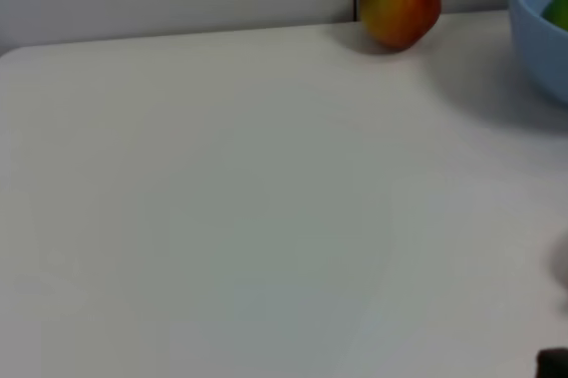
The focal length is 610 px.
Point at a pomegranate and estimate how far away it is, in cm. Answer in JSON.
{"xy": [398, 18], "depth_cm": 55.0}
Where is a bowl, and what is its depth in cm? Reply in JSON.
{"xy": [564, 60], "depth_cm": 46.2}
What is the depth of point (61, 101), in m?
0.567
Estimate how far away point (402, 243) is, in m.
0.432
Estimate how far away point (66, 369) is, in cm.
38.3
